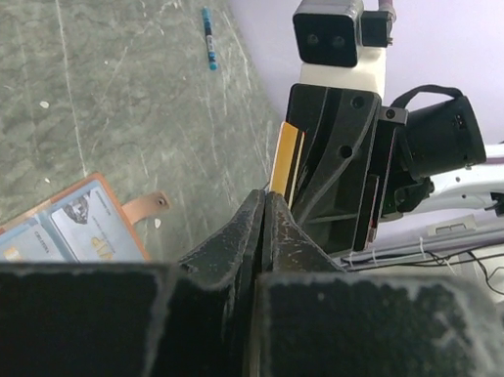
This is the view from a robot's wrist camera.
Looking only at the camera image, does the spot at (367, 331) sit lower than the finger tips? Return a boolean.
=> True
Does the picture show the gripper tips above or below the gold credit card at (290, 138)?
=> Below
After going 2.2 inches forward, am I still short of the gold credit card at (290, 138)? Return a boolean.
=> False
